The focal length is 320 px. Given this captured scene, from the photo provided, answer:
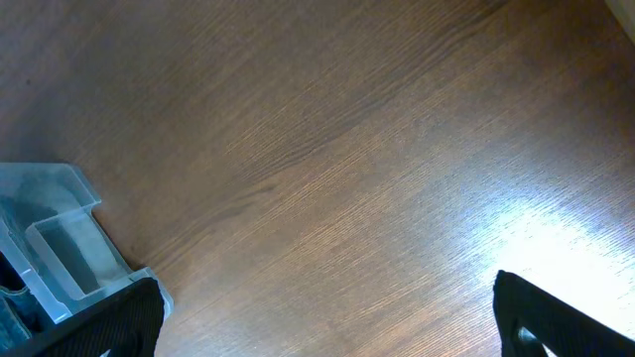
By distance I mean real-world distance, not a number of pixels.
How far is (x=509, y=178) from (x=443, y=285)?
5.44 inches

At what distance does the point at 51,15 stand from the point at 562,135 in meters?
0.602

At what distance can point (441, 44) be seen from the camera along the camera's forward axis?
0.333 m

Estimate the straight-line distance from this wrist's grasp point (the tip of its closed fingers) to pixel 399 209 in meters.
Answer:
0.283

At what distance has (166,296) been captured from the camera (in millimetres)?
419

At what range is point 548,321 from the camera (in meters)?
0.071

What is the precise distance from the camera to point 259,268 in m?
0.395

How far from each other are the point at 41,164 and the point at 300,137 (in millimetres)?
317

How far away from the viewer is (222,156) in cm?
38.3

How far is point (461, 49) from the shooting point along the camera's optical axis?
0.331 m

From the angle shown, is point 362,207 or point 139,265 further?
point 139,265

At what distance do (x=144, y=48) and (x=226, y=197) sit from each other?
20.3 cm

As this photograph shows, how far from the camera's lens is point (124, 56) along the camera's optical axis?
38.4cm

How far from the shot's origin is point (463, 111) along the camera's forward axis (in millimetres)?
339

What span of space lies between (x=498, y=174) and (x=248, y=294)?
322 millimetres

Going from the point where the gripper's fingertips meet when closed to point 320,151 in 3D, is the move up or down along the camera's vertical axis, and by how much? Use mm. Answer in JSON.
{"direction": "up", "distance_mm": 64}

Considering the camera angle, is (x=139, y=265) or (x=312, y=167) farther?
(x=139, y=265)

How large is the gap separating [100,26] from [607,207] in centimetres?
60.3

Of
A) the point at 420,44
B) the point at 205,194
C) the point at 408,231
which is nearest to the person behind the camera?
the point at 420,44

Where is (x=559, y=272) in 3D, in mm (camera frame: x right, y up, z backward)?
(265, -103, -346)

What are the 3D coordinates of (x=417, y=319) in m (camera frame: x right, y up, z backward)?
(0.120, -0.167, -0.375)

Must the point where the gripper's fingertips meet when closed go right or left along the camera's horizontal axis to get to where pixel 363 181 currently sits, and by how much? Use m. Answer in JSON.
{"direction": "right", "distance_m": 0.055}

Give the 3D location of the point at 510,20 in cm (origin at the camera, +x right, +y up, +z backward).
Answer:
(19.7, 15.8, -32.1)

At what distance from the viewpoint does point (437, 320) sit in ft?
1.221

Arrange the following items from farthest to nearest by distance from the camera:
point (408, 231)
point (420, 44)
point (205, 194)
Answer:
point (205, 194)
point (408, 231)
point (420, 44)

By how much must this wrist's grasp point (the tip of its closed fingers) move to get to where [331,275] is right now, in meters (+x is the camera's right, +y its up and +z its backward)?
(0.021, -0.082, -0.288)

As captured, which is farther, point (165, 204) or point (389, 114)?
point (165, 204)
